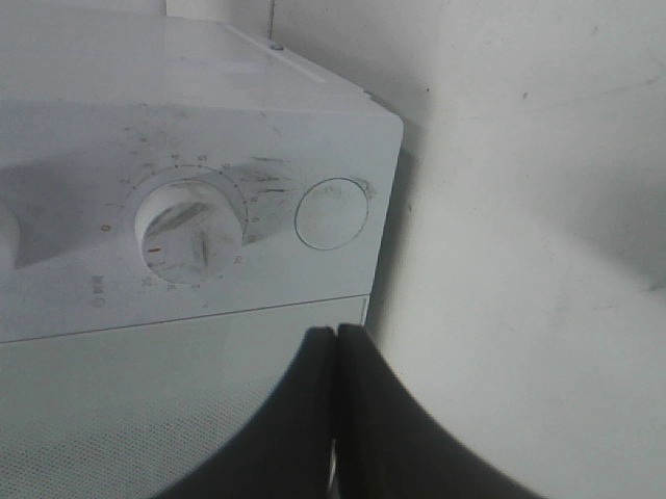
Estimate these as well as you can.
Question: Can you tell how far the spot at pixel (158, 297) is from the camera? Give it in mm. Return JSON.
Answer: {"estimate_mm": 214}

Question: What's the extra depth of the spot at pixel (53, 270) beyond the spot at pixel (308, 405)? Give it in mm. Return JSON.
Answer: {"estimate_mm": 108}

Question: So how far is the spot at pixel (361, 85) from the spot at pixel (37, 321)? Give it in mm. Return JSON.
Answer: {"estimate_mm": 198}

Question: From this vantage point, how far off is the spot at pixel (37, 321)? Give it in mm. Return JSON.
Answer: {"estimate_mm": 197}

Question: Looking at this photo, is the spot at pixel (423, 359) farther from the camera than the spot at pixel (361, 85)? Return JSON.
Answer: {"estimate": false}

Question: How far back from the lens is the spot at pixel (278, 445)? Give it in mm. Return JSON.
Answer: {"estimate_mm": 71}

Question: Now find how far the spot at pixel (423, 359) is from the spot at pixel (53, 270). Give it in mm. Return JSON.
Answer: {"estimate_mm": 165}

